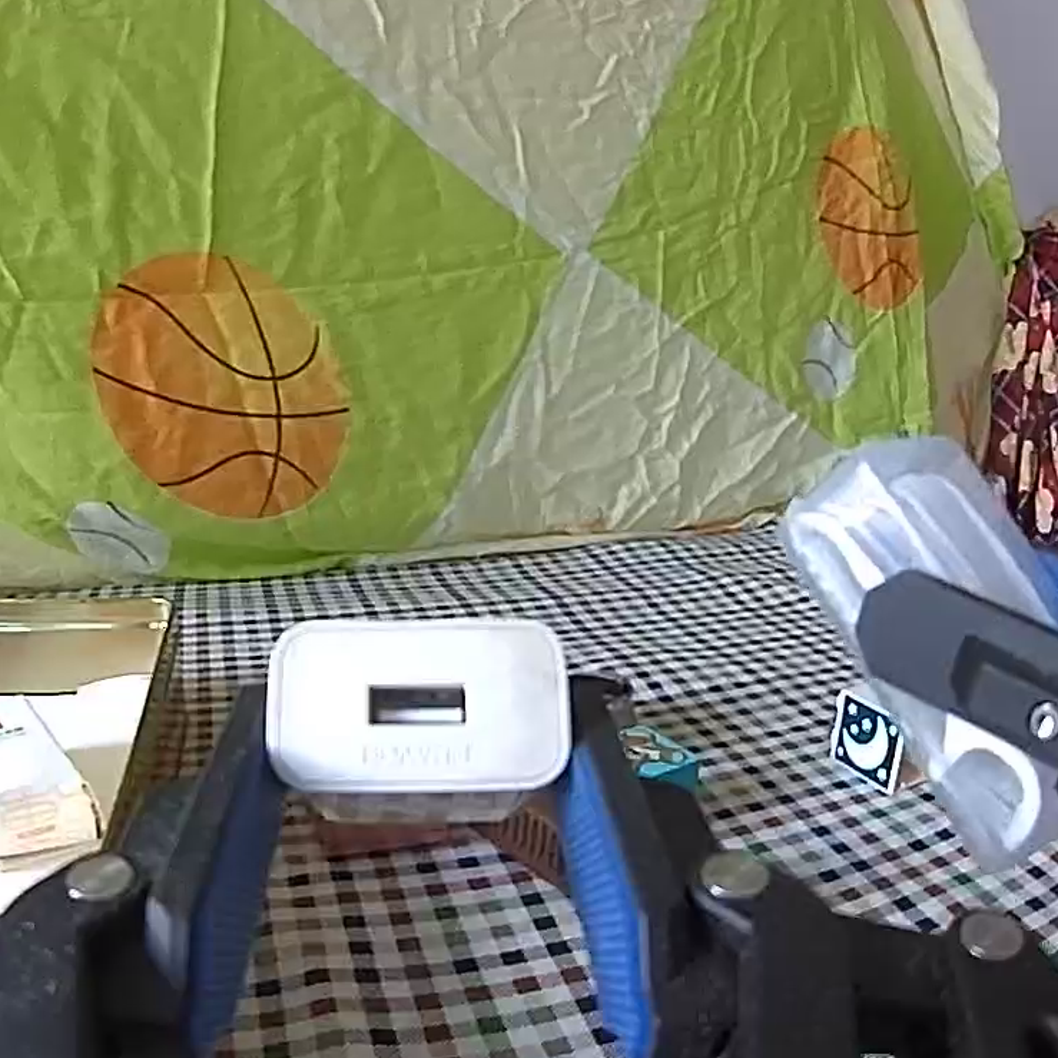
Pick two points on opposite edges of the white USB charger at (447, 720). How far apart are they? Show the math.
Actual span: about 3.8 cm
Edge pixels: (267, 720), (569, 720)
Apparent span = 569 - 267 = 302 px
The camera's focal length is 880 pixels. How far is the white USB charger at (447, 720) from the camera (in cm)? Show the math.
Distance = focal length * actual span / apparent span = 880 * 3.8 / 302 = 11.1 cm
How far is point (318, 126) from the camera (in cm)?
49.6
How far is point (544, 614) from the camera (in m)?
0.49
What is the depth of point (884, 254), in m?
0.66
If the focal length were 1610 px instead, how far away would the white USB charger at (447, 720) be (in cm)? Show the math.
Distance = focal length * actual span / apparent span = 1610 * 3.8 / 302 = 20.3 cm
